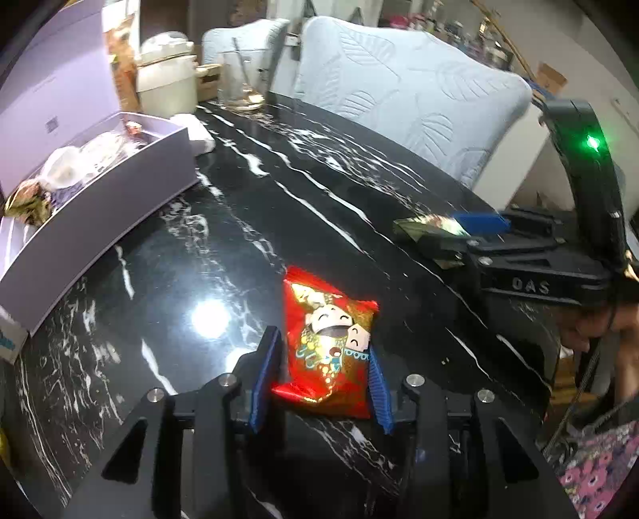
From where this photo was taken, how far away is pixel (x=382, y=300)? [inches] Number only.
6.0
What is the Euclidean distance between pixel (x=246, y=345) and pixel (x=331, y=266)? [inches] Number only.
2.9
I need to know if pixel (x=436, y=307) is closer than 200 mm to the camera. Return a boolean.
True
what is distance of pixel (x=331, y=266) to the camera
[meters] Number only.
0.163
